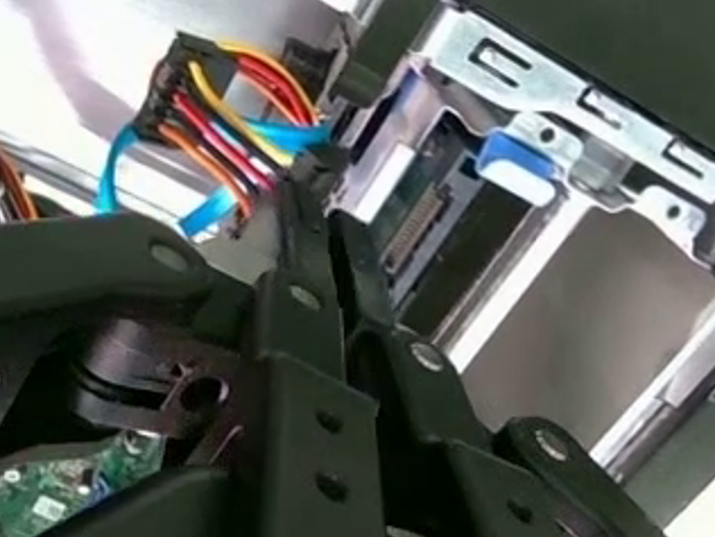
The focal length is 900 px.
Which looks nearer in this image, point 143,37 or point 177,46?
point 177,46

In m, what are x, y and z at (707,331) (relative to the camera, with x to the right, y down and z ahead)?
(0.078, 0.015, 0.213)

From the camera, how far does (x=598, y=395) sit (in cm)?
26.6

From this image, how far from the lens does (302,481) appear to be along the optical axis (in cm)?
8.1

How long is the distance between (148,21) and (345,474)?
0.894 feet

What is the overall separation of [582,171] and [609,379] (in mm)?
83

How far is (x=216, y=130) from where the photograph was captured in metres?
0.187

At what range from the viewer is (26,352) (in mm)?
92

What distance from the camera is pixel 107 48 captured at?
32.6cm

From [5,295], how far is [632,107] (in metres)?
0.135

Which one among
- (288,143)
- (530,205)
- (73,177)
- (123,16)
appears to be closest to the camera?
(530,205)

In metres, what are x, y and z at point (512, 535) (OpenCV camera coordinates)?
(0.015, 0.027, 0.092)

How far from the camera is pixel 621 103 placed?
7.16 inches

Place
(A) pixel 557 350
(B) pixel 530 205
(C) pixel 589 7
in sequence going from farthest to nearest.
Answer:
(A) pixel 557 350 > (B) pixel 530 205 > (C) pixel 589 7

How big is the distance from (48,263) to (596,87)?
0.395 feet

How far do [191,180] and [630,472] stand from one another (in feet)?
0.649

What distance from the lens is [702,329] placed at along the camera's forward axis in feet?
0.700

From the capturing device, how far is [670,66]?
17.7 cm

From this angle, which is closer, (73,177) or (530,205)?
(530,205)

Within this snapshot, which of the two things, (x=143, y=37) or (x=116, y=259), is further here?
(x=143, y=37)

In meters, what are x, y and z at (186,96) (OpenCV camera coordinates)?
(-0.036, -0.036, 0.186)

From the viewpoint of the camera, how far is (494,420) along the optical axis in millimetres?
312
